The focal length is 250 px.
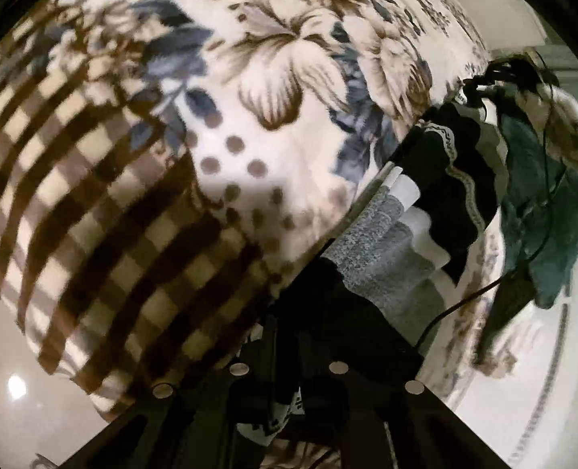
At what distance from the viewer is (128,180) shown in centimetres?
9.6

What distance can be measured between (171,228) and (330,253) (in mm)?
99

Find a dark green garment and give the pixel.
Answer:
[541,208]

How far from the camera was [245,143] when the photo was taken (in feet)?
0.41

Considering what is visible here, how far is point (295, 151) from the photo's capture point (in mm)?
143

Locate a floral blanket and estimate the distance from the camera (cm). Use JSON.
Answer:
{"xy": [280, 84], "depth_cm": 13.5}

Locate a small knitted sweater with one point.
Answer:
(396,248)

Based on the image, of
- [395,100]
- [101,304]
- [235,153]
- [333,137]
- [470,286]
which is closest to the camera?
[101,304]

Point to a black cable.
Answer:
[481,292]

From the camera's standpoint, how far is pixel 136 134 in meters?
0.10

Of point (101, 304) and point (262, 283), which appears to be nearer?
point (101, 304)

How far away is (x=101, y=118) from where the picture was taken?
0.08 m

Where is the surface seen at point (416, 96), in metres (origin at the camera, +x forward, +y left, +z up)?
(0.236, -0.154, 0.170)

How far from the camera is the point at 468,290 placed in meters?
0.34

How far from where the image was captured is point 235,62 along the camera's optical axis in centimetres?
11.8

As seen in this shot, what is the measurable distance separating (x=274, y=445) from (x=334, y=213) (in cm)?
18.3

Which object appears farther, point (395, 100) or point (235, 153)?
point (395, 100)

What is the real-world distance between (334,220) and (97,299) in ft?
0.48

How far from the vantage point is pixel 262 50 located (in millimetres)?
126

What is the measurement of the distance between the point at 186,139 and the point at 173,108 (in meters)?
0.02

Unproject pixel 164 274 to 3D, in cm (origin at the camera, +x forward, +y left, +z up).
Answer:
(10.7, 6.0, -1.8)
